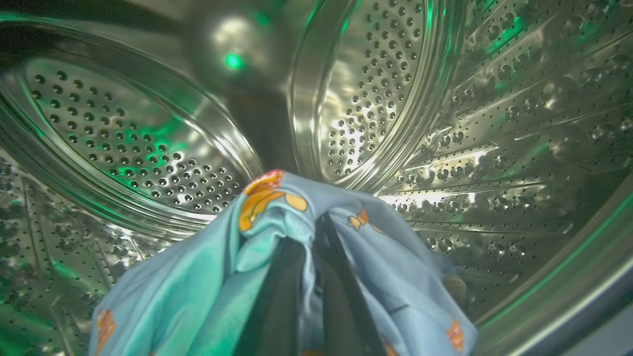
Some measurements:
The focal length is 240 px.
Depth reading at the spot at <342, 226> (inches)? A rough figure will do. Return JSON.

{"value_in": 4}

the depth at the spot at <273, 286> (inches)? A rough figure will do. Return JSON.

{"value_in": 3}

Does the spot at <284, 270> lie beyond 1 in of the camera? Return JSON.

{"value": true}

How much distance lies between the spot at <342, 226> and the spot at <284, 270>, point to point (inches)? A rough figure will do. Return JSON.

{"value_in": 1}

